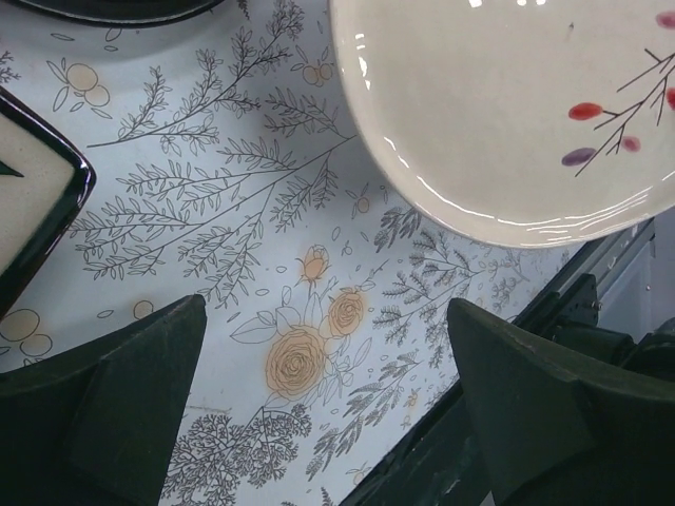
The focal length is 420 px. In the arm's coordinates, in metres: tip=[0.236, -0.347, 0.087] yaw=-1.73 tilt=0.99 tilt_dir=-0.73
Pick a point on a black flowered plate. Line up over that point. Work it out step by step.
Black flowered plate: at (47, 179)
Where the gripper would land: (238, 283)
Offset right in the image ≈ -0.080 m
Offset up in the image ≈ 0.043 m
Image right, in the arm's axes = (cos(yaw), sin(yaw)) = (cos(-1.73), sin(-1.73)) = (-0.159, -0.987)
Image up, in the arm's axes = (-sin(yaw), cos(yaw)) = (0.987, -0.159)
Move = offset right × image right + offset up × image up = -0.080 × (-0.159, -0.987) + 0.043 × (0.987, -0.159) = (0.055, 0.072) m
New position = tip + move = (0.236, -0.347) + (0.055, 0.072) = (0.291, -0.275) m
Length of the move = √(0.055² + 0.072²) = 0.091 m
Lined up before moving (within 0.02 m)? 0.091 ≥ 0.02, so no
